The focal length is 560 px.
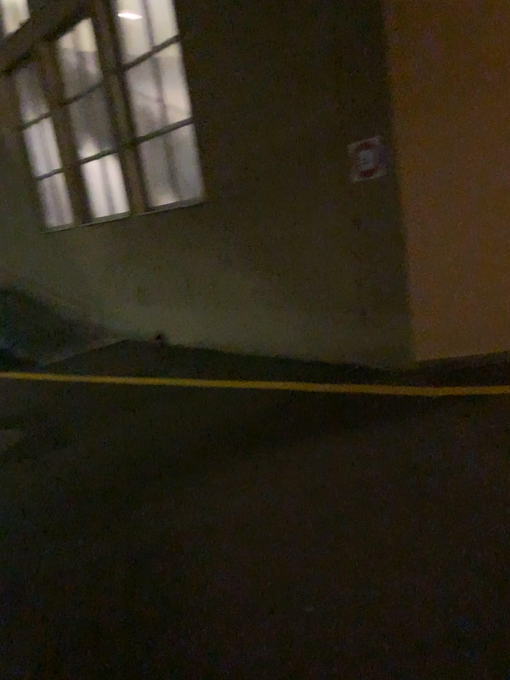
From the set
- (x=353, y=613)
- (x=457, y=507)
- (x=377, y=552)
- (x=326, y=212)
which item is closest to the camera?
(x=353, y=613)

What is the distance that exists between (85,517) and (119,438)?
1.23 m

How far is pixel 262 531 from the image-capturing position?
2.78 m

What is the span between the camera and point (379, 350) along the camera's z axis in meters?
4.67

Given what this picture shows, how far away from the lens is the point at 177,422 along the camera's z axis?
14.9 ft

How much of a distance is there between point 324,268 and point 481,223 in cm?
128

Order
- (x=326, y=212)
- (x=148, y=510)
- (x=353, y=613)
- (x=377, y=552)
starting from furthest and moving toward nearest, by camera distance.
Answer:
(x=326, y=212) > (x=148, y=510) > (x=377, y=552) > (x=353, y=613)

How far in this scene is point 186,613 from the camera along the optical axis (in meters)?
2.27

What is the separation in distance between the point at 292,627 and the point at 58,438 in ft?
10.2

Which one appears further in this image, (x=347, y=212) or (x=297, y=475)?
(x=347, y=212)

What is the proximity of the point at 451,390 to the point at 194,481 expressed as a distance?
6.80 feet

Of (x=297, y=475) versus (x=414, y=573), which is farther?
(x=297, y=475)

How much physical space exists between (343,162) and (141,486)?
285cm

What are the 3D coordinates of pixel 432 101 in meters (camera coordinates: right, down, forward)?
(1.34, -1.73, 4.20)

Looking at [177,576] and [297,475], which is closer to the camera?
[177,576]

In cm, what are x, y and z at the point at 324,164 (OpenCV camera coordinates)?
(57, -136, 456)

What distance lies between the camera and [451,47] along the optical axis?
4.11 m

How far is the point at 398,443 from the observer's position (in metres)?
3.48

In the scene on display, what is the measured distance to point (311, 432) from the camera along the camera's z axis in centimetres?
388

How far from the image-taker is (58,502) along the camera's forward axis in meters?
3.47

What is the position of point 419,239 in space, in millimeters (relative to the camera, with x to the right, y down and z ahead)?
(1306, -736, 4422)

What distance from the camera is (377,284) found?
4535 millimetres

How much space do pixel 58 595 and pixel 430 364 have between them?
3234 mm
